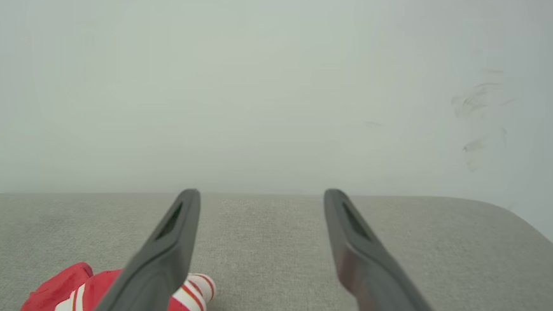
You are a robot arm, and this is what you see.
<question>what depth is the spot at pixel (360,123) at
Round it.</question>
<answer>63cm.</answer>
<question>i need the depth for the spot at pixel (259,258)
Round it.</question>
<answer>35cm.</answer>
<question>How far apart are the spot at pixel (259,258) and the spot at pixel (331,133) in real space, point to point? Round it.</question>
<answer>36cm.</answer>
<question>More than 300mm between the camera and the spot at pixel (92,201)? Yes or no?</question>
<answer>Yes.</answer>
